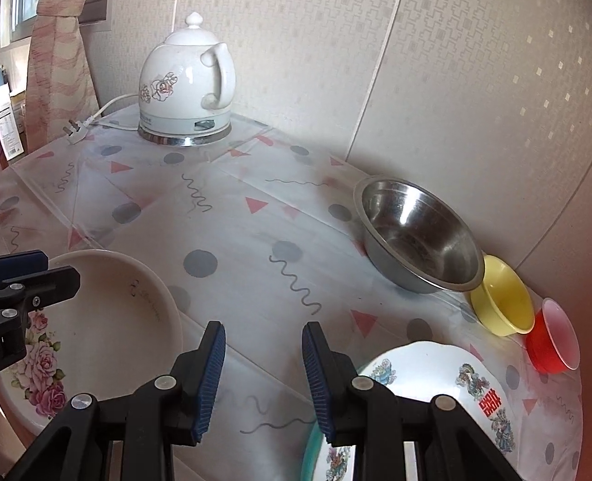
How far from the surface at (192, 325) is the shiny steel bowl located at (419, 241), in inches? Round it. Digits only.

11

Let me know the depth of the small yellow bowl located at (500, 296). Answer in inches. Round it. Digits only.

12

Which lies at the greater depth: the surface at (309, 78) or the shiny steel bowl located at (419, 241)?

surface at (309, 78)

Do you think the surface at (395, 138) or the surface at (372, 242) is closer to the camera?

surface at (372, 242)

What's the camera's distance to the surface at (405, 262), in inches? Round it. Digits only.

9

